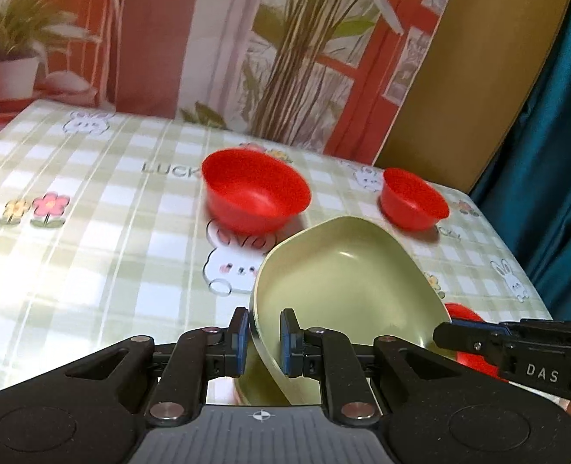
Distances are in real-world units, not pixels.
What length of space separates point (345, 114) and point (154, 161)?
0.347 metres

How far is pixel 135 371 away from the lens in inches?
2.85

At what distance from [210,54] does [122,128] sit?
179 millimetres

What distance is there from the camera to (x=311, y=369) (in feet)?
0.329

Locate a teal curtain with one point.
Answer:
[562, 119]

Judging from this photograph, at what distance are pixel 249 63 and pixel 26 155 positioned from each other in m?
0.360

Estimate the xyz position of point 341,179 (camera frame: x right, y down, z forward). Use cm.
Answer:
(8.8, -8.2, 50.6)

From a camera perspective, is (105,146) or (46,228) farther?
(105,146)

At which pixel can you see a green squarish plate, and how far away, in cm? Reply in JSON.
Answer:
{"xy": [346, 287], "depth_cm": 21.4}

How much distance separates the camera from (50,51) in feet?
1.192

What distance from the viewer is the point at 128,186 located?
0.332 m

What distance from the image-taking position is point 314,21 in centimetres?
42.7

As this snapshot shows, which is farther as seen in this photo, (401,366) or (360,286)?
(360,286)

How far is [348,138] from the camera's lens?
592 mm

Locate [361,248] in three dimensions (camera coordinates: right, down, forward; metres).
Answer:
(0.054, 0.012, 0.230)

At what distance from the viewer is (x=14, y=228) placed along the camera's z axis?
0.233 meters

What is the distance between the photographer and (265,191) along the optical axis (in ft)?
1.248

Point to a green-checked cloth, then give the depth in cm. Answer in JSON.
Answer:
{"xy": [73, 257], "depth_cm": 24.1}

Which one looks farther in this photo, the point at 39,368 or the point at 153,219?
the point at 153,219

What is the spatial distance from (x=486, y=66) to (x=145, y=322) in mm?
717
